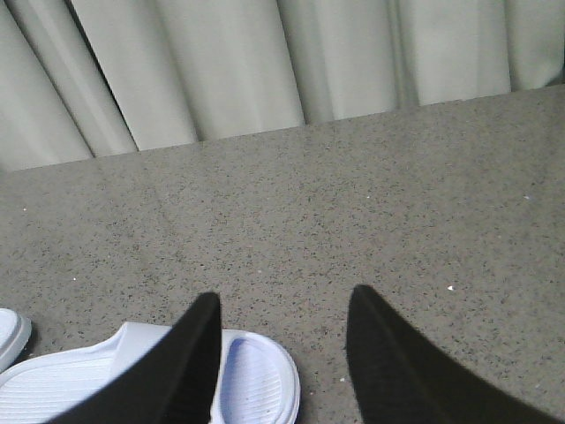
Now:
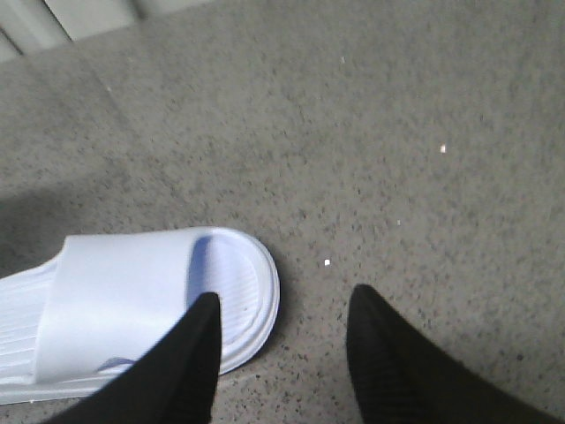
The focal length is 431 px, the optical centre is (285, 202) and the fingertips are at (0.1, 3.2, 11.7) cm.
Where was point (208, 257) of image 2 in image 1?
[239, 359]
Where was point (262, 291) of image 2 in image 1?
[285, 395]
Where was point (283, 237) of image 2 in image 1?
[305, 349]
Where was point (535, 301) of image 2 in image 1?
out of view
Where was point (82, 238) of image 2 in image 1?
[138, 324]
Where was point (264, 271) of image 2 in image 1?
[288, 377]
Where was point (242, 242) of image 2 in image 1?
[269, 347]
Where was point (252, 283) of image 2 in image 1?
[276, 388]
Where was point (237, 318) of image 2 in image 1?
[260, 419]
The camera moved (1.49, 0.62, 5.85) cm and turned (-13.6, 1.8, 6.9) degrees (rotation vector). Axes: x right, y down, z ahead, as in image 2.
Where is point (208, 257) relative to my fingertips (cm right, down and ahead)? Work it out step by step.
Match in image 1: (239, 359)
Lens distortion: small
Without the rotation = (239, 359) rotated by (13.6, -1.8, -6.9) degrees = (240, 256)
Parallax in x = 240 - 208 = 32 px
Pixels from centre = 240 - 285 = -45 px
Depth = (focal length * move right - pixels from centre * move ahead) / parallax = (431 * 1.49 - (-45) * 5.85) / 32 = (642.19 - (-263.25)) / 32 = 905.44 / 32 = 28.3 cm
Right of the camera = (x - centre x) * depth / focal length = (208 - 285) * 28.3 / 431 = -5.1 cm
Down from the camera = (y - centre y) * depth / focal length = (257 - 202) * 28.3 / 431 = 3.6 cm
From the fingertips = (right, down, depth) - fingertips = (-5.1, 3.6, 28.3) - (0.1, 3.2, 11.7) = (-5.2, 0.4, 16.6) cm
Between the fingers? no
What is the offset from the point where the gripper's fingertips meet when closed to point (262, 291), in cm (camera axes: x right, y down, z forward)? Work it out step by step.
Match in image 1: (285, 395)
Lens distortion: small
Without the rotation = (285, 395) rotated by (13.6, -1.8, -6.9) degrees = (288, 282)
Parallax in x = 288 - 262 = 26 px
Pixels from centre = 288 - 285 = 3 px
Depth = (focal length * move right - pixels from centre * move ahead) / parallax = (431 * 1.49 - 3 * 5.85) / 26 = (642.19 - 17.55) / 26 = 624.64 / 26 = 24.0 cm
Right of the camera = (x - centre x) * depth / focal length = (262 - 285) * 24.0 / 431 = -1.3 cm
Down from the camera = (y - centre y) * depth / focal length = (291 - 202) * 24.0 / 431 = 5.0 cm
From the fingertips = (right, down, depth) - fingertips = (-1.3, 5.0, 24.0) - (0.1, 3.2, 11.7) = (-1.4, 1.8, 12.3) cm
Between the fingers? no
